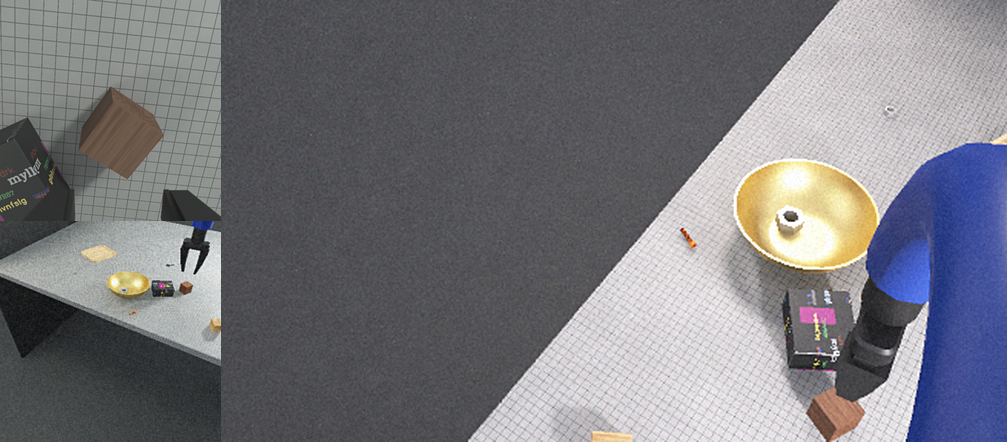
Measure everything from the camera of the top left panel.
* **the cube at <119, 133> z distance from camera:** 0.173m
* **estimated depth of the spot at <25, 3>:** 0.182m
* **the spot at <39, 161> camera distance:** 0.195m
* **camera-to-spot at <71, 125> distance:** 0.212m
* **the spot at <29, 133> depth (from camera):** 0.198m
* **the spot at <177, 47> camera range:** 0.195m
